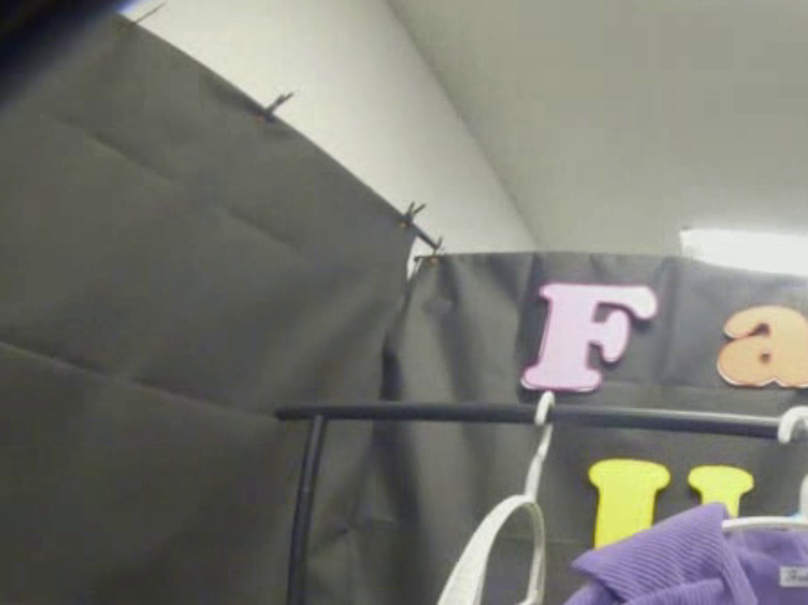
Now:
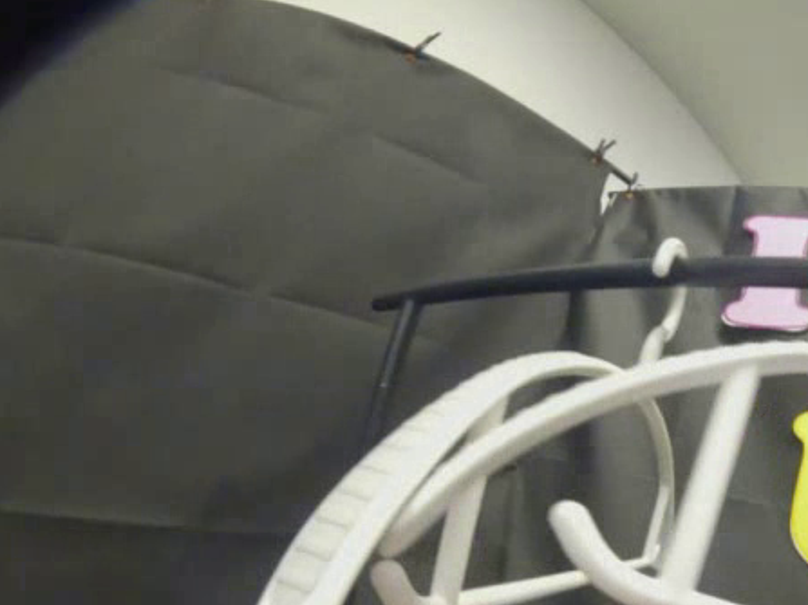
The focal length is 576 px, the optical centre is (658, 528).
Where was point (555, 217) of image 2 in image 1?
[369, 287]
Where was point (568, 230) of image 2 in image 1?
[380, 299]
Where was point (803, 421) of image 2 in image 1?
[597, 470]
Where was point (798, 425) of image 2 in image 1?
[593, 473]
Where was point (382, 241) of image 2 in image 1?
[227, 320]
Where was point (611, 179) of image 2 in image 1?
[418, 243]
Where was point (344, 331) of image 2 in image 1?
[201, 412]
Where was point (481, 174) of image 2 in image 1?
[307, 247]
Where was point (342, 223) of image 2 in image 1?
[195, 303]
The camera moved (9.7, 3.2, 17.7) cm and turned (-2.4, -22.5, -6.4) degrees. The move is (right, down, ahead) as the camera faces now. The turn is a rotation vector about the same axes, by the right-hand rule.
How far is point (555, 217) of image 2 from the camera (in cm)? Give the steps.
In image 1: (369, 287)
Lens distortion: too large to triangulate
Depth: about 112.6 cm
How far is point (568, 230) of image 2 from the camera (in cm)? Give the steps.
In image 1: (380, 299)
Lens distortion: too large to triangulate
Depth: about 115.7 cm
